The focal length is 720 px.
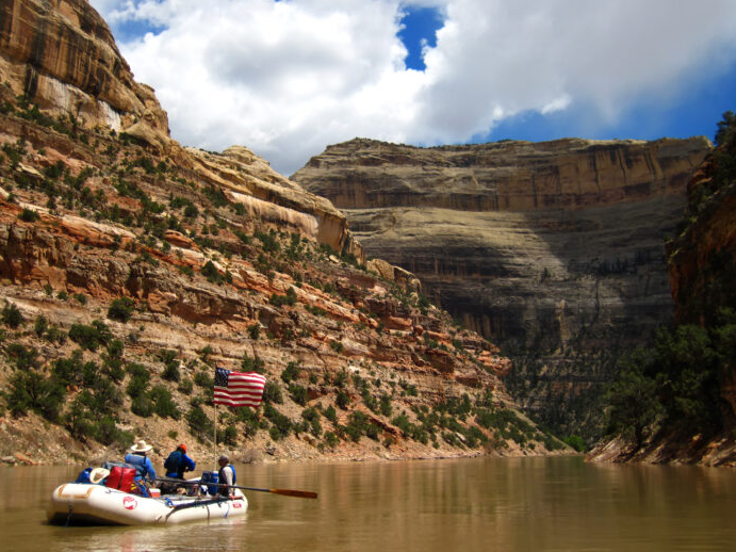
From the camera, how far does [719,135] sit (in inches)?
2311

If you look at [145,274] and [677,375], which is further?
[145,274]

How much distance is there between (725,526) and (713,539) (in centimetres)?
159

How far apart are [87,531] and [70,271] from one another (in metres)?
32.3

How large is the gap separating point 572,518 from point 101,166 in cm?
4905

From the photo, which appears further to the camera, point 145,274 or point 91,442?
point 145,274

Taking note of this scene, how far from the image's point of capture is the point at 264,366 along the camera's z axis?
167ft

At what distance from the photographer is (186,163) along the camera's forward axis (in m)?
72.4

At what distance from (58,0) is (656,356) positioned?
184 ft

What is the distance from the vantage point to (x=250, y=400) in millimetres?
20361

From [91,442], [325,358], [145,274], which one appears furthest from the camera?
[325,358]

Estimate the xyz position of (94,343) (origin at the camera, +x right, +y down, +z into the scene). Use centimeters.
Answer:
(-1502, 371, 3966)

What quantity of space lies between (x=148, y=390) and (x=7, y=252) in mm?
10927

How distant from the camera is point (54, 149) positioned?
51740 millimetres

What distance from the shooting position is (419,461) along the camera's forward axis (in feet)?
173

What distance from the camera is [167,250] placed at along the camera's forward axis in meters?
51.1

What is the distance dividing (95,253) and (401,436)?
1058 inches

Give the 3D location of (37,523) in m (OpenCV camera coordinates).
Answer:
(-6.42, 4.82, 14.09)

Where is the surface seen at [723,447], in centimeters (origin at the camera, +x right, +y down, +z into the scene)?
(1422, 683, 2877)

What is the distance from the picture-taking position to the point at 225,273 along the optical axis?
55.5 metres

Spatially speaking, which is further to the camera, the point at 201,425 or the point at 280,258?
the point at 280,258

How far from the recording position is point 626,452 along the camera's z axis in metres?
43.4

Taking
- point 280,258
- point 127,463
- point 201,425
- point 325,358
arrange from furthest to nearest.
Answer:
point 280,258 → point 325,358 → point 201,425 → point 127,463
